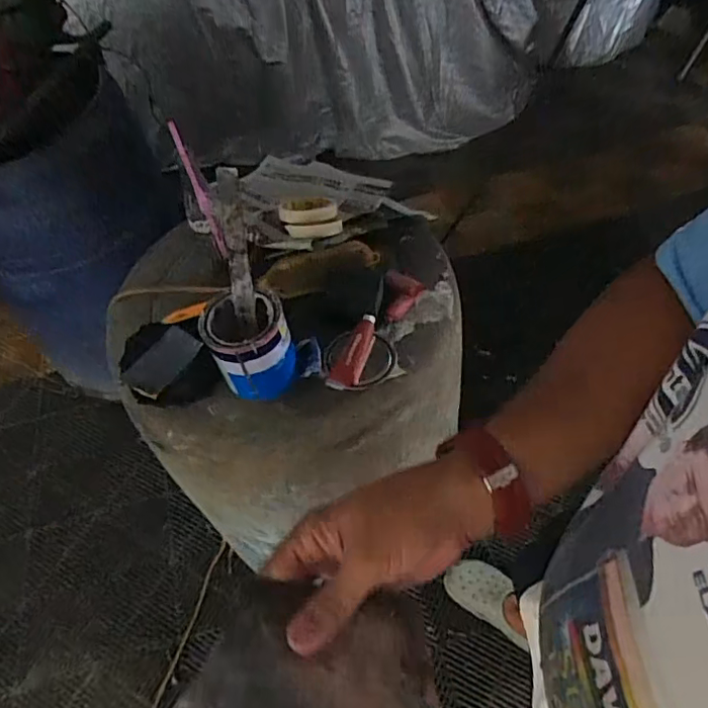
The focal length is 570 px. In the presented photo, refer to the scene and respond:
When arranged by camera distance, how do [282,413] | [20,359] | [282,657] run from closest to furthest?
1. [282,657]
2. [282,413]
3. [20,359]

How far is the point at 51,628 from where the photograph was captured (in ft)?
4.588

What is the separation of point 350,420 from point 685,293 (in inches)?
18.64

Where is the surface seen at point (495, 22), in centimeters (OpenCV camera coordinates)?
(57.8, -135.6, 233.3)

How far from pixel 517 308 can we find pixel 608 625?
1.820 meters

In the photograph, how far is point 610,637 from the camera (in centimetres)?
34.5

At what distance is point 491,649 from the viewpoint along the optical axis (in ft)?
4.198

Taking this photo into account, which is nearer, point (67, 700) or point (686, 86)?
point (67, 700)

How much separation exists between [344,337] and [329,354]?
0.033 meters

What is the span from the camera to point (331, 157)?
2508 mm

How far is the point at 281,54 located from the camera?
215.1cm

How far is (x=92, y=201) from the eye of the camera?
1.378m

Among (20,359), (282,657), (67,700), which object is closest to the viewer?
(282,657)

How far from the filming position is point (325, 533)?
0.366 metres

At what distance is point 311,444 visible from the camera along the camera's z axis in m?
0.766

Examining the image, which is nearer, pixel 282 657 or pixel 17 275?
pixel 282 657

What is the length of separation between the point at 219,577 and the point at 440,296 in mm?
1034

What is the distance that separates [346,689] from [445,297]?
0.620m

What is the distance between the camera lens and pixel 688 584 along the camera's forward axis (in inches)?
11.05

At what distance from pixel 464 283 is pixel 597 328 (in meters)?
1.668

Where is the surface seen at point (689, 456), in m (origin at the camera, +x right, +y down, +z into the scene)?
(0.169, 0.052, 0.288)

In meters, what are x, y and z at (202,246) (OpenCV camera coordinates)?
(-0.268, -0.191, 1.012)

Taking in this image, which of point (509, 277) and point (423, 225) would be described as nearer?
point (423, 225)
